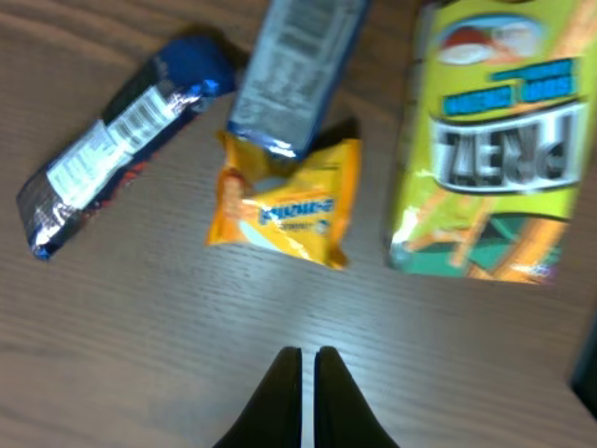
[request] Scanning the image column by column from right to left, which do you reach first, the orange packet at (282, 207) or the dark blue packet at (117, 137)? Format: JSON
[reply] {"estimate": "the orange packet"}
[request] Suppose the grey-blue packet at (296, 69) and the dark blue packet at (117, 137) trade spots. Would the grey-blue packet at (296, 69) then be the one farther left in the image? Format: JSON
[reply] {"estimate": "yes"}
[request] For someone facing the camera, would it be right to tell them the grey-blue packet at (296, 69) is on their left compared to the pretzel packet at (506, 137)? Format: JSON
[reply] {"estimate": "no"}
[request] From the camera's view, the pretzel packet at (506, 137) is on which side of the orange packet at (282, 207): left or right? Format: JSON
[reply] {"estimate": "right"}
